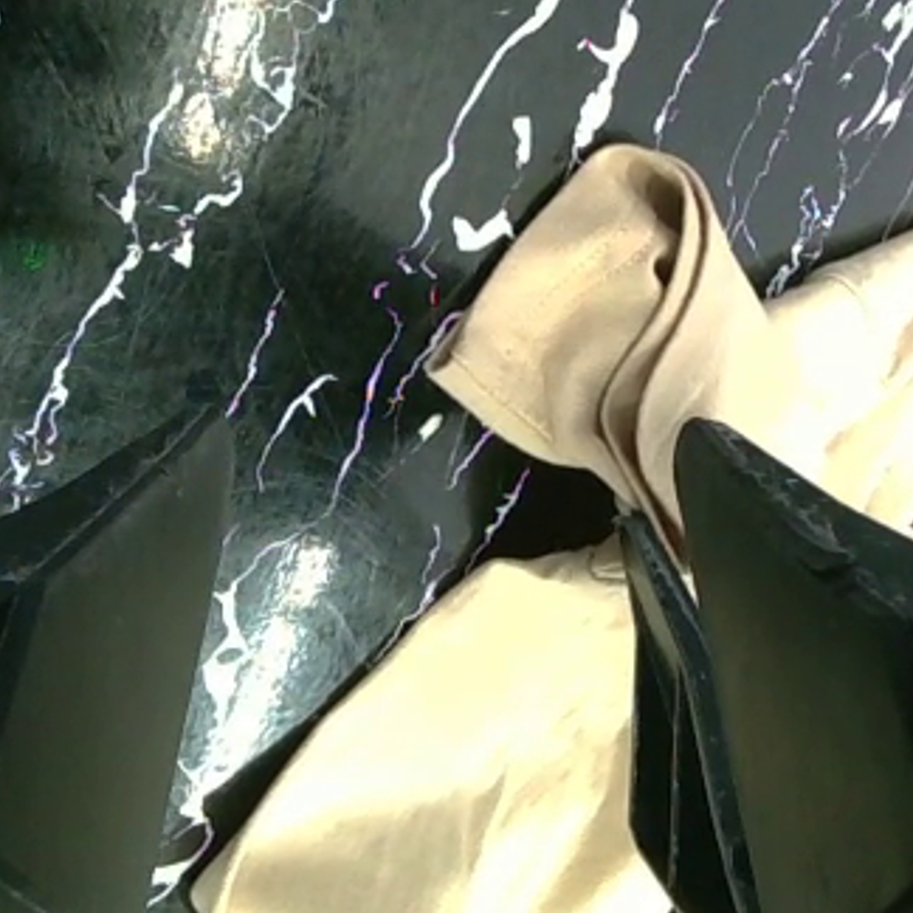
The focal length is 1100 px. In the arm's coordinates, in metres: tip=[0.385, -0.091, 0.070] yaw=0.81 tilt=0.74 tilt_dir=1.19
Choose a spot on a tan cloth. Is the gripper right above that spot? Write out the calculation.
Tan cloth: at (446, 824)
Spot straight below the gripper: (233, 258)
Error right in the image: about 0.042 m
Error up in the image: about -0.217 m
Image right, in the arm's axes = (cos(yaw), sin(yaw)) = (cos(0.81), sin(0.81)) = (0.689, 0.724)
Image up, in the arm's axes = (-sin(yaw), cos(yaw)) = (-0.724, 0.689)
Move = error right * image right + error up * image up = 0.042 * (0.689, 0.724) + (-0.217) * (-0.724, 0.689) = (0.186, -0.119) m
New position = tip + move = (0.385, -0.091) + (0.186, -0.119) = (0.571, -0.210) m
Length of the move = sqrt(0.186^2 + (-0.119)^2) = 0.221 m
Lined up (within 0.02 m)? 0.221 >= 0.02, so no
